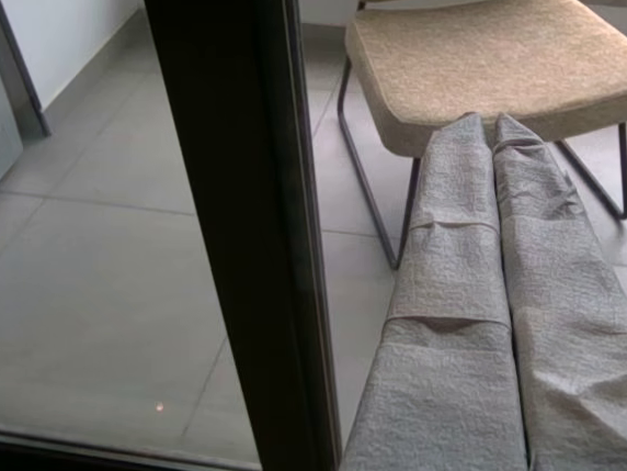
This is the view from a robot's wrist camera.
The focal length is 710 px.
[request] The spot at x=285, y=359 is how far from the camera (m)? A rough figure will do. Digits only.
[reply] 0.8
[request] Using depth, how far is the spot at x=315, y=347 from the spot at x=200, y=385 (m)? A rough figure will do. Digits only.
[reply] 0.7
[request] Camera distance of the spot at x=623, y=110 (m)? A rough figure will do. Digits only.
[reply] 1.4
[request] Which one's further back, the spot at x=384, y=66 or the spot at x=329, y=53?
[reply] spot at x=329, y=53
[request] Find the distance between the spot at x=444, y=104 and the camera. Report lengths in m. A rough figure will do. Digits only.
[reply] 1.3
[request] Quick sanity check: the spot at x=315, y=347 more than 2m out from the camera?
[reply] no
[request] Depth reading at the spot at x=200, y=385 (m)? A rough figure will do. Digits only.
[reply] 1.5
